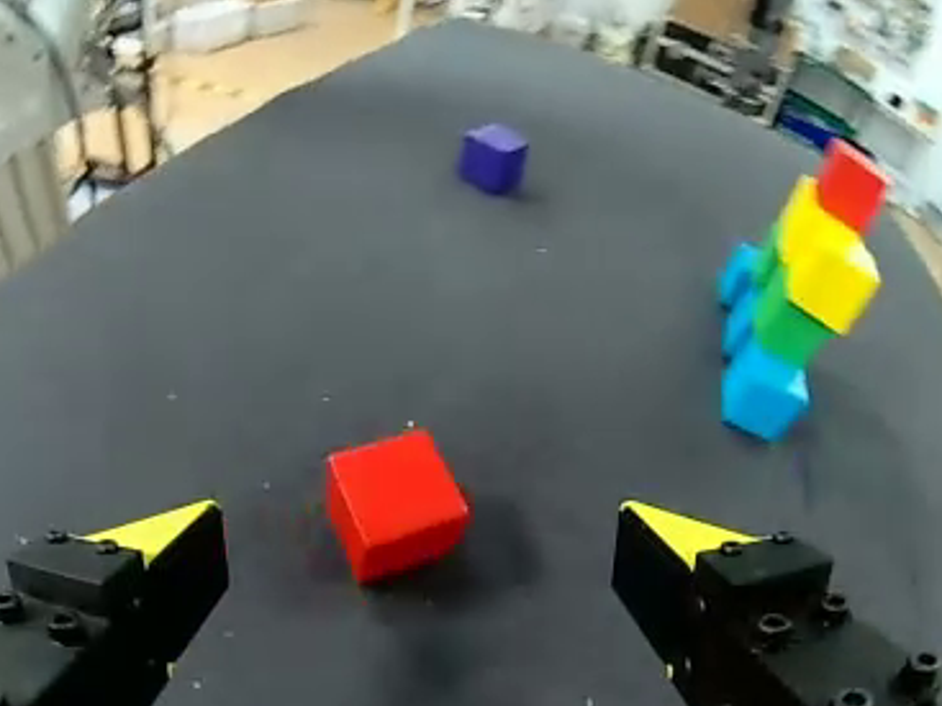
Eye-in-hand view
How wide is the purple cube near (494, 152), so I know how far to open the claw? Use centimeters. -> 3.7 cm.
